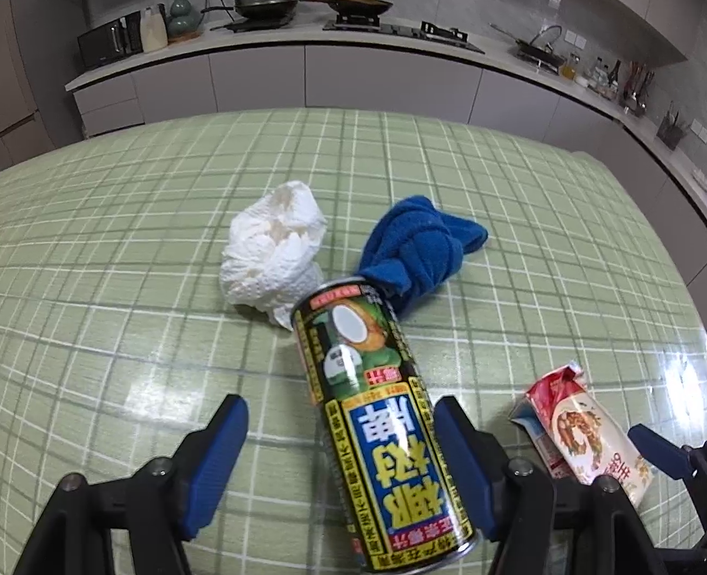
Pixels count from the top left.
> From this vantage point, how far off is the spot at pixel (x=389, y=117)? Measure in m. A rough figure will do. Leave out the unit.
0.38
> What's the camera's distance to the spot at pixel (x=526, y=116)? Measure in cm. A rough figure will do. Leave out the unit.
130
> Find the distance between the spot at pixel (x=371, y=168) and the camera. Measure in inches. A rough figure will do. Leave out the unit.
12
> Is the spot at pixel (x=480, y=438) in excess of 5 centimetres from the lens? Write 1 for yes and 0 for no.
1
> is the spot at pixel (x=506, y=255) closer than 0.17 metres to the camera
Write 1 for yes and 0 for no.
0
